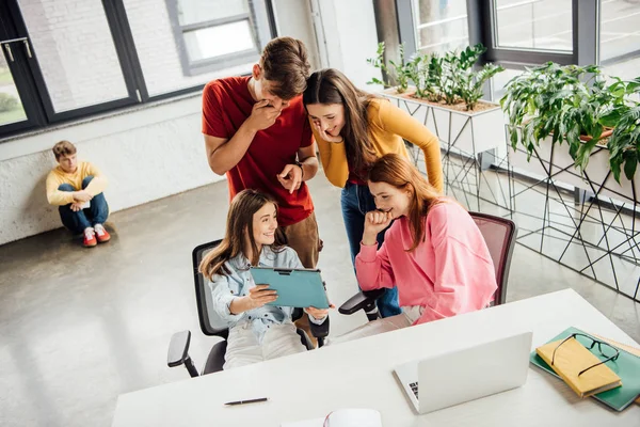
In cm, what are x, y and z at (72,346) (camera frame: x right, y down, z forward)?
(-144, 77, 340)

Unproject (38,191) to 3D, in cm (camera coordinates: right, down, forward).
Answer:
(-249, -19, 519)

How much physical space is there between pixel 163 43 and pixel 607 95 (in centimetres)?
401

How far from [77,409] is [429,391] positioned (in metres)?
2.09

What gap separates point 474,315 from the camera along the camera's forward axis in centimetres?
180

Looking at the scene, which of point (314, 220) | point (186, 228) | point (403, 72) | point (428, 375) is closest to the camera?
point (428, 375)

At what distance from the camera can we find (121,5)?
514 cm

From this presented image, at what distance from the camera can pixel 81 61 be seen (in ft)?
17.0

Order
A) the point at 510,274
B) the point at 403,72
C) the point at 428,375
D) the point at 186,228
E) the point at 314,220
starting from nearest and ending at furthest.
the point at 428,375
the point at 314,220
the point at 510,274
the point at 403,72
the point at 186,228

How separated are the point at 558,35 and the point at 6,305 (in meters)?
4.05

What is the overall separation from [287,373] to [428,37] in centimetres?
399

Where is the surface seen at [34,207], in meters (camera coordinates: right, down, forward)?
(-2.55, -0.05, 5.21)

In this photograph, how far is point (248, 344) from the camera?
2164 millimetres

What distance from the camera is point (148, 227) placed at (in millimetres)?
4977

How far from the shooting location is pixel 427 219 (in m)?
1.98

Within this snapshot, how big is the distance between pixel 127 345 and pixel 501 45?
3191mm

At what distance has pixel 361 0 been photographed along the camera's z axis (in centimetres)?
517

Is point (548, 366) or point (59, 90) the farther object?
point (59, 90)

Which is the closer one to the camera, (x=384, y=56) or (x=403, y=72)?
(x=403, y=72)

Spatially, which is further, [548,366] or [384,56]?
[384,56]

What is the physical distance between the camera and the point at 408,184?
6.57 feet

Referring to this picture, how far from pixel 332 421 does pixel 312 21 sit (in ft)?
15.9

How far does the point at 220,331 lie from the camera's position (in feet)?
7.28
